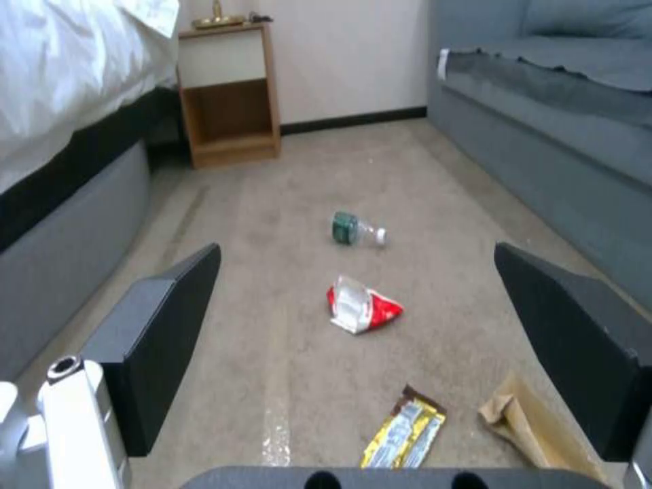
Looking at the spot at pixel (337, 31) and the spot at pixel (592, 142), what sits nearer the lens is the spot at pixel (592, 142).
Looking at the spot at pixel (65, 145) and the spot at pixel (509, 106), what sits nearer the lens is the spot at pixel (65, 145).
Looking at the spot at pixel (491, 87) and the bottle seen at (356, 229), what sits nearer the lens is the bottle seen at (356, 229).
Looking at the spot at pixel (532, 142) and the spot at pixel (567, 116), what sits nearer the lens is the spot at pixel (567, 116).
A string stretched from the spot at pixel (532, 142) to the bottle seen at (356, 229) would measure 0.52 metres.
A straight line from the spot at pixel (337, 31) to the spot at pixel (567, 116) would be 1.22 metres long.
